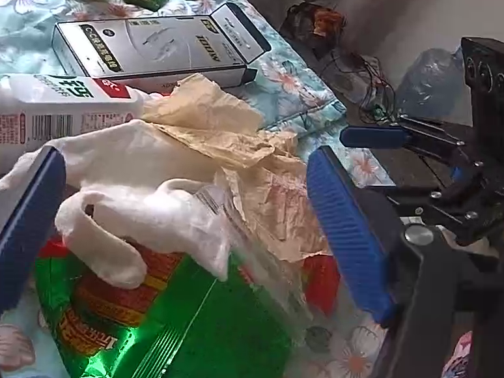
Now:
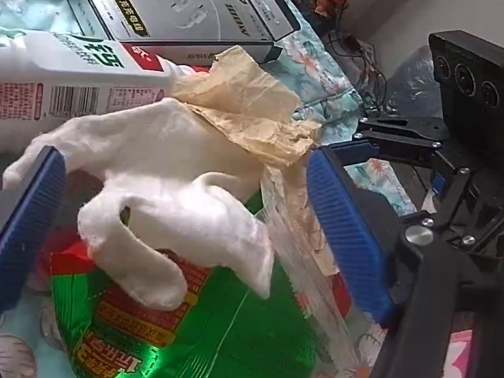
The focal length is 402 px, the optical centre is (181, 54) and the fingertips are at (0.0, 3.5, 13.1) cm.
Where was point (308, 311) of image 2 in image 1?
[270, 294]
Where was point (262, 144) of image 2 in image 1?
[220, 151]
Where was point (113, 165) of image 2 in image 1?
[87, 176]
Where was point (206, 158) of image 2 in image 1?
[170, 166]
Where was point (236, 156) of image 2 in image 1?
[198, 163]
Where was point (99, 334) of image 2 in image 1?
[83, 318]
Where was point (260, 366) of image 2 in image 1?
[230, 346]
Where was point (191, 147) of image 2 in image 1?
[156, 158]
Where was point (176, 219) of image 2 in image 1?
[131, 210]
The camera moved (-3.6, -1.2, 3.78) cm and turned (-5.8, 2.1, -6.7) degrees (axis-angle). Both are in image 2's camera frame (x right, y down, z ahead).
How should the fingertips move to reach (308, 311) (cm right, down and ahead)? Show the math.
In image 1: (270, 294)
Lens distortion: too large to triangulate
Depth by eye ~ 16.0 cm
Right of the camera ~ 6.2 cm
Down from the camera ~ 12.6 cm
Offset = (right, down, depth) - fingertips = (6.2, 12.6, 16.0) - (0.0, 3.5, 13.1) = (6.2, 9.1, 2.9) cm
Between the fingers? no
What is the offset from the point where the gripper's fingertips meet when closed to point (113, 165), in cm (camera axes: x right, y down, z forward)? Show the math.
In image 1: (87, 176)
Lens distortion: too large to triangulate
Depth by eye ~ 18.6 cm
Right of the camera ~ -3.3 cm
Down from the camera ~ 5.3 cm
Offset = (right, down, depth) - fingertips = (-3.3, 5.3, 18.6) - (0.0, 3.5, 13.1) = (-3.3, 1.8, 5.5) cm
Between the fingers? no
